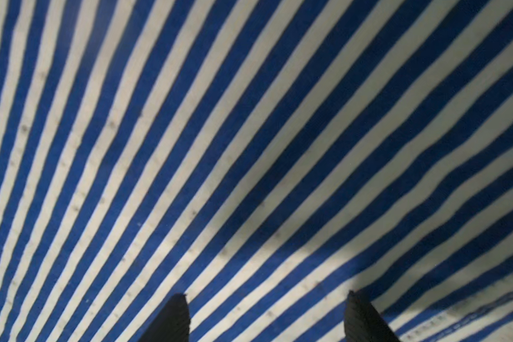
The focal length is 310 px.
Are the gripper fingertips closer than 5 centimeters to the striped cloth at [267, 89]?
No

